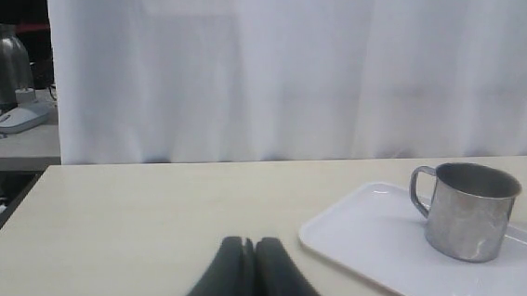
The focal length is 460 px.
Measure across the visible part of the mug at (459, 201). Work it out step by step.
Actual span ≈ 10.7 cm
Edges: (442, 253), (472, 164)
Span in the image = √((472 - 442)² + (253 - 164)²) = 94 px
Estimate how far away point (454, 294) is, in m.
0.444
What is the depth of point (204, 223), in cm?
56.2
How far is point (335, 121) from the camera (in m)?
0.701
